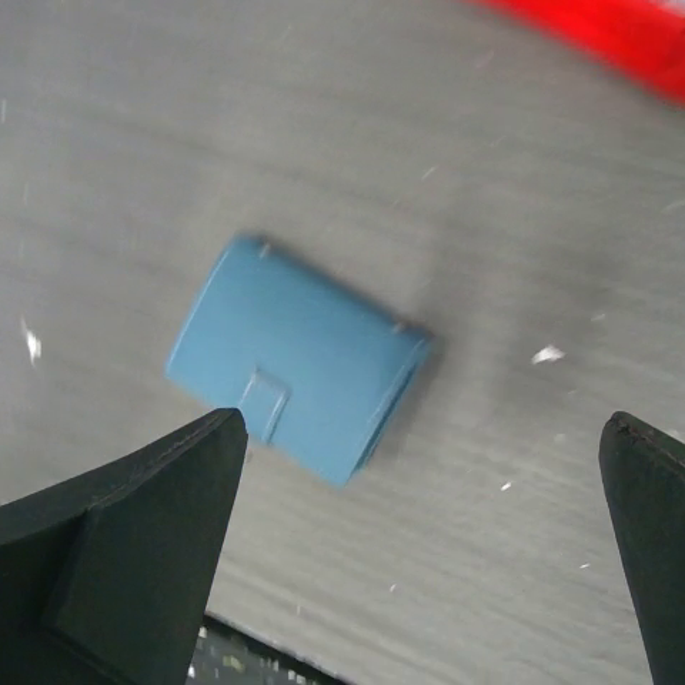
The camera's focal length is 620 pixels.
Q: How far are the pincers' tips from the holder at 300,356? (Unit: mm) No need to be exact. Just the number.
A: 137
